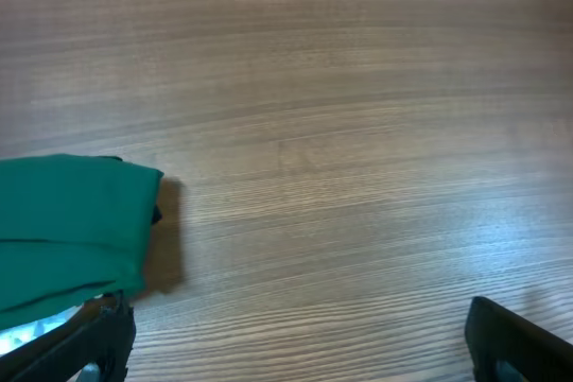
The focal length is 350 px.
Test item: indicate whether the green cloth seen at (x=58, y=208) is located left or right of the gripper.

Left

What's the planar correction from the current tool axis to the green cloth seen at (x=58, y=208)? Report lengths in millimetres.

240 mm left and 90 mm down

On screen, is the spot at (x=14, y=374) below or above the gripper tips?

Below

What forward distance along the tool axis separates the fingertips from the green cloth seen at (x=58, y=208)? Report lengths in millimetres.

223 mm

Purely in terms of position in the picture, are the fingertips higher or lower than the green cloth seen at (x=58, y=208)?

Lower

